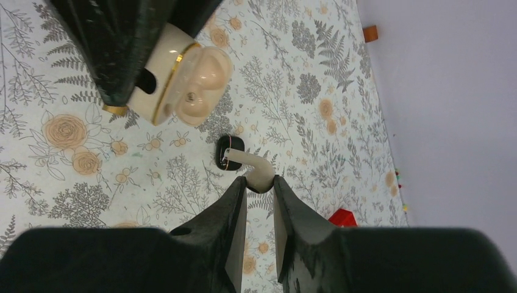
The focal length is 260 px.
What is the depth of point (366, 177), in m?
0.617
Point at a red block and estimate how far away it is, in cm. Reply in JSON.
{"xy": [341, 219], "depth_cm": 53.5}
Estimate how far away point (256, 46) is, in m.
0.434
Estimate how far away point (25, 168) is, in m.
0.281
